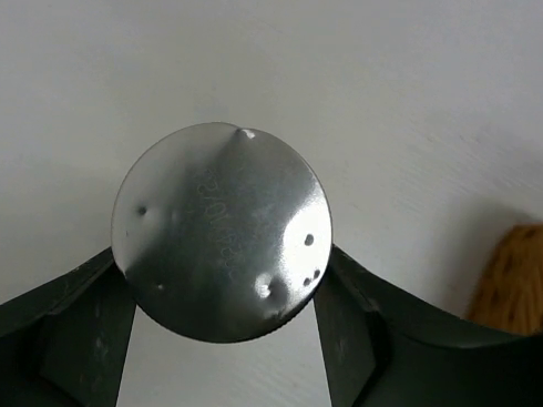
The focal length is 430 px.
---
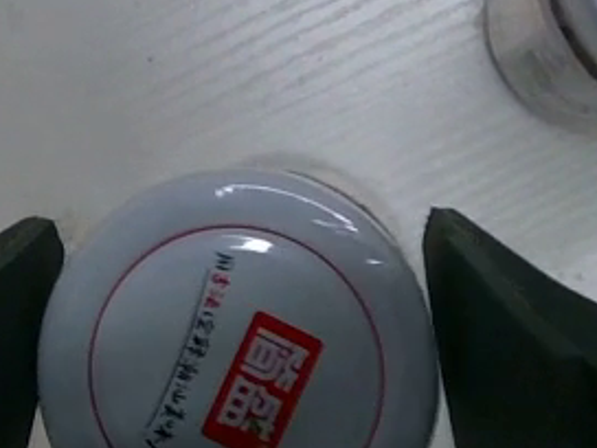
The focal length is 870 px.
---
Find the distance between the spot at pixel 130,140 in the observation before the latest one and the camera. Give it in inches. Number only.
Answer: 10.5
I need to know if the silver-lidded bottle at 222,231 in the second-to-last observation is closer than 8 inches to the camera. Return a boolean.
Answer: true
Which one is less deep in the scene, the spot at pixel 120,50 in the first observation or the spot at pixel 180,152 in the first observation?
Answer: spot at pixel 180,152 in the first observation
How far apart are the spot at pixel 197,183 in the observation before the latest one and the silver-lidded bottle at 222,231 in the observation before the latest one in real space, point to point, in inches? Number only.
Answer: 0.5
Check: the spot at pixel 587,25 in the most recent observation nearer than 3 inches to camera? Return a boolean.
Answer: false
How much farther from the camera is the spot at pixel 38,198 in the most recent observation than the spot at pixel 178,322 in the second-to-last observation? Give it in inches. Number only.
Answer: 4.8
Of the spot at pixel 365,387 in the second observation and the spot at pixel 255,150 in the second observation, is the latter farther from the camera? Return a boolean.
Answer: true
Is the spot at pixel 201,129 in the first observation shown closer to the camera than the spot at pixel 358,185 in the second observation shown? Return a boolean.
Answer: true
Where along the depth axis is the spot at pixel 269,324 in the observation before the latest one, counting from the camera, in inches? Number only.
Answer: 4.2
